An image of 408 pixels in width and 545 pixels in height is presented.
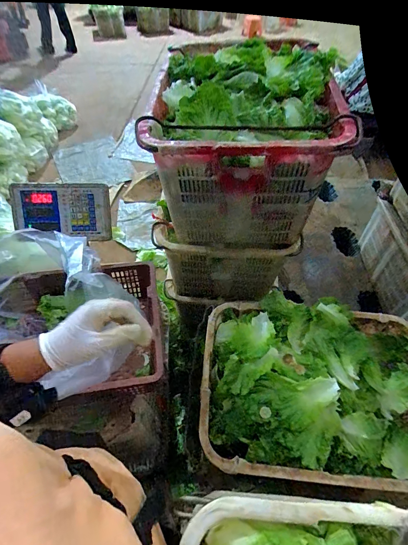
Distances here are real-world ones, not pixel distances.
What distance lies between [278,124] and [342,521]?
0.748 metres

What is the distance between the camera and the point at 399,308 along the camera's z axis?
3.853 feet

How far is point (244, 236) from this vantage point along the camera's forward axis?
842 mm

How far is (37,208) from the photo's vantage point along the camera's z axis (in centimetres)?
73.3

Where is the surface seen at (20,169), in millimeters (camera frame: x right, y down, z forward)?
(-1225, -685, 1874)

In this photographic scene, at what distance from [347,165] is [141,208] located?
4.961 ft

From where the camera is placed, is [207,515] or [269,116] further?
[269,116]

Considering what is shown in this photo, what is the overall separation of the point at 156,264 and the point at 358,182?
1542 mm

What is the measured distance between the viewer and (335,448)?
2.528ft

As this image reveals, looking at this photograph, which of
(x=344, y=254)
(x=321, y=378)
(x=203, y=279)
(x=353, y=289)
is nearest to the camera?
(x=321, y=378)

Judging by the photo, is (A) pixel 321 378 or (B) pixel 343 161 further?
(B) pixel 343 161

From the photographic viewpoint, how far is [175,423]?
3.721 ft

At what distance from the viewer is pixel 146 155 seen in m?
2.282

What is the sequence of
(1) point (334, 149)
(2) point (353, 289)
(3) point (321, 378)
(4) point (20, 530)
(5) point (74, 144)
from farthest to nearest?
(5) point (74, 144) > (2) point (353, 289) > (3) point (321, 378) > (1) point (334, 149) > (4) point (20, 530)

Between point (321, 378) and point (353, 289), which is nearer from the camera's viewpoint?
point (321, 378)

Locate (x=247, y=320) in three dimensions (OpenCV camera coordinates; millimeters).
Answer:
(145, 162, 945)

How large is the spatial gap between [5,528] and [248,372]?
2.333 feet

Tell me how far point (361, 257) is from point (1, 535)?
5.402 feet

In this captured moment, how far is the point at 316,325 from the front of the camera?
35.99 inches

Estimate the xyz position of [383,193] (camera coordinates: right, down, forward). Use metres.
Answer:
(0.849, -0.371, 1.328)

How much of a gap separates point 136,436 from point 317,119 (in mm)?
889

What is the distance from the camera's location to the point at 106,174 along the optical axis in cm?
227.9

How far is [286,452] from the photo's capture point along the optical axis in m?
0.711
